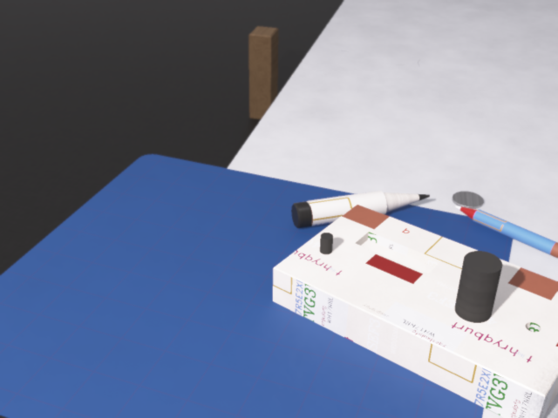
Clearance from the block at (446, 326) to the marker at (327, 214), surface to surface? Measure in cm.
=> About 1.1 cm
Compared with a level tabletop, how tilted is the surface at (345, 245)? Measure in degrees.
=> About 0°
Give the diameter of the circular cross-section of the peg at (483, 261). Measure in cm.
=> About 1.8 cm
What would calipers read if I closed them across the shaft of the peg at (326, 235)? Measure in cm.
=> About 0.7 cm
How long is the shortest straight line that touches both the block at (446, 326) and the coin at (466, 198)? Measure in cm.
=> About 7.5 cm
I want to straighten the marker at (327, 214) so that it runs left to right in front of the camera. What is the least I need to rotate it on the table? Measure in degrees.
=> About 17°
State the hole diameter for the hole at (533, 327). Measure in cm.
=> About 0.7 cm
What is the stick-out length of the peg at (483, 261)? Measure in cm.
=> About 3.1 cm
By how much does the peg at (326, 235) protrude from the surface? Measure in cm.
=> About 1.0 cm
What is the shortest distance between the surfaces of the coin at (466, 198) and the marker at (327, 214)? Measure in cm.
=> About 2.1 cm
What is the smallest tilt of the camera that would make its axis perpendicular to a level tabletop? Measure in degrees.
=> About 58°
